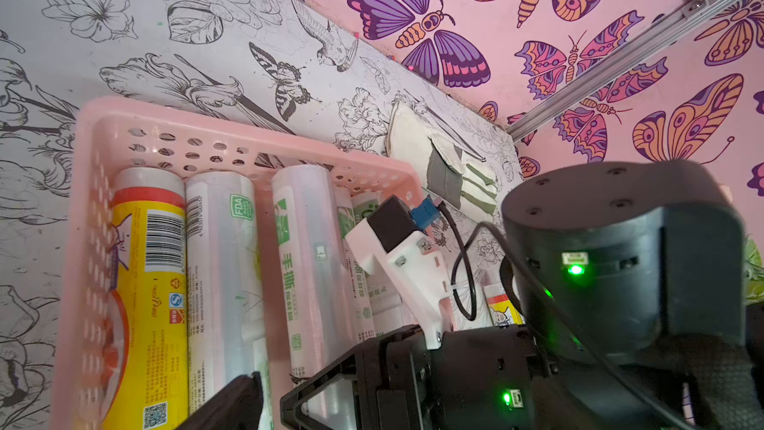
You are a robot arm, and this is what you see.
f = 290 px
> In reach or out of reach: with a 21cm straight-line reach from the fingertips, is the white roll near (227, 325) within reach?
yes
> To get the pink basket near (129, 132) onto the white roll near (227, 325), is the required image direction down or up?
down
> Which way must the pink basket near (129, 132) move, left or right in the image, to line up with the gripper?
right
